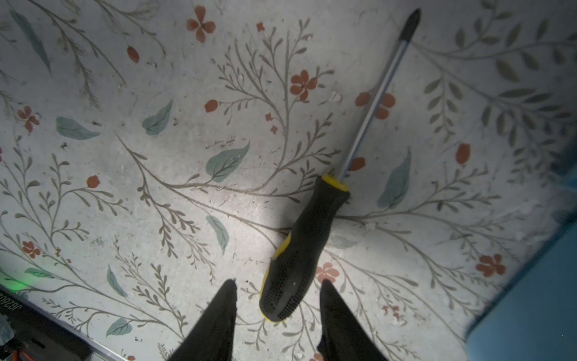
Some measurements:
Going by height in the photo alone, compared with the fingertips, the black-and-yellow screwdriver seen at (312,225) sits higher.
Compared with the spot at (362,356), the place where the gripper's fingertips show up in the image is higher.
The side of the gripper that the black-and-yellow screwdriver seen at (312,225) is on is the right.
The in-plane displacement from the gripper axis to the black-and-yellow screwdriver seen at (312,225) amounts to 0.02 m to the right and 0.02 m up.
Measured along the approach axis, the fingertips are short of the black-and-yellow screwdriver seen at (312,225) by 0.02 m.
